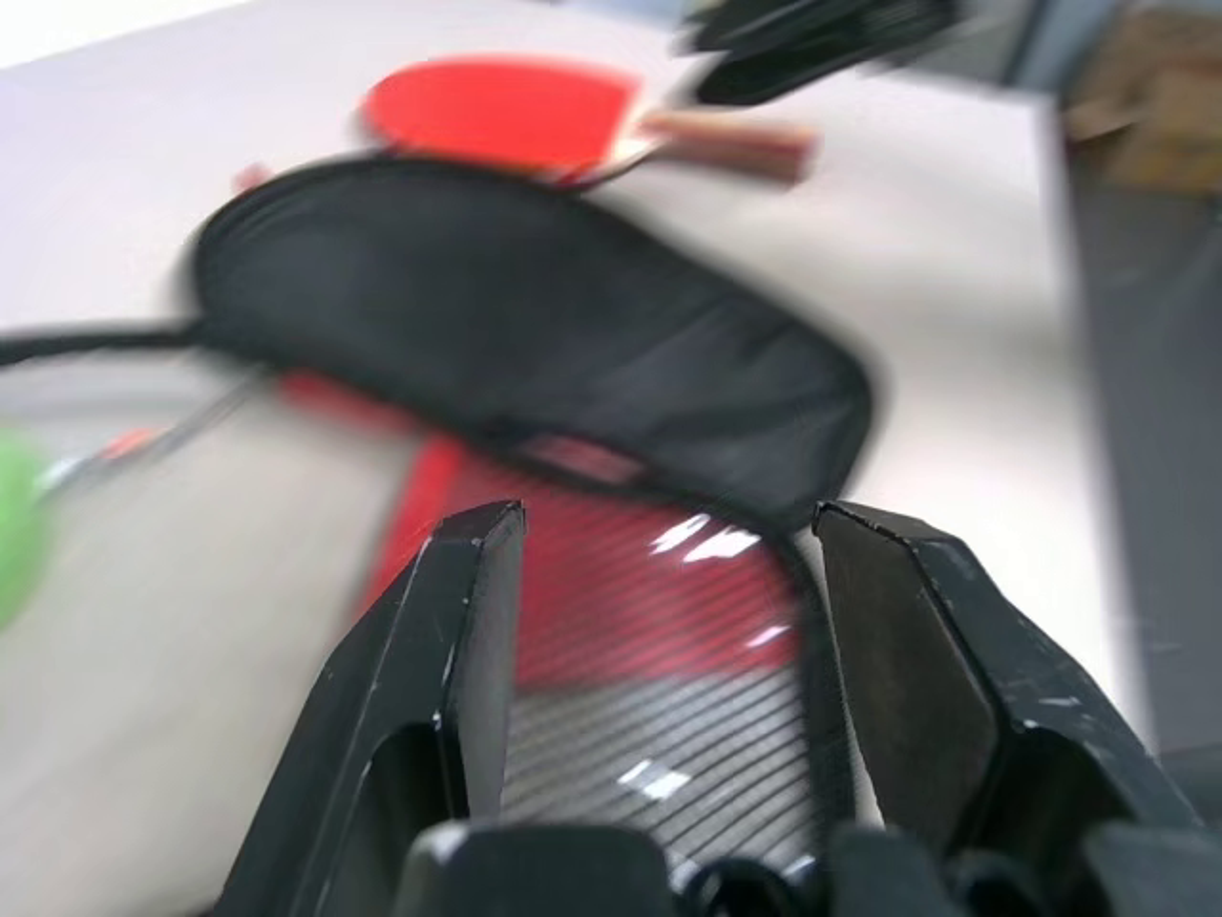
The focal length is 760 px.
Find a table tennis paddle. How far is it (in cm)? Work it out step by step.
Pixel: (583, 125)
Endpoints: (373, 89), (810, 156)
Size in the image = √((810 - 373)² + (156 - 89)²) = 442 px
Physical size ≈ 25.2 cm
Depth = focal length × physical size / size in the image = 760 × 25.2 / 442 = 43.3 cm
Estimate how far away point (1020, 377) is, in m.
0.295
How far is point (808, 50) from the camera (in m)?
0.266
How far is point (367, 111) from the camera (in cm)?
40.9
